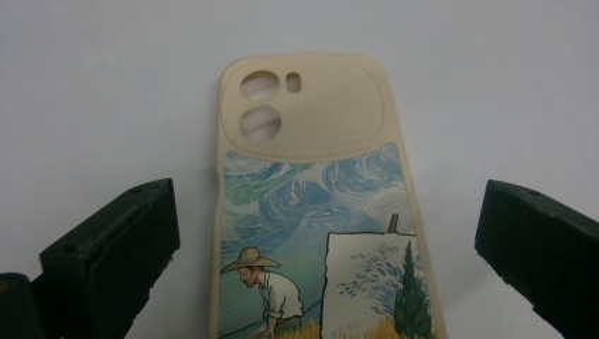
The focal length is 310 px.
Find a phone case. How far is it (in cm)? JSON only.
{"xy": [322, 271], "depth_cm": 11.6}
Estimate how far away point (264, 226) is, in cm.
12.2
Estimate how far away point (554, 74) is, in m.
0.163
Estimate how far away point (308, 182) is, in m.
0.130
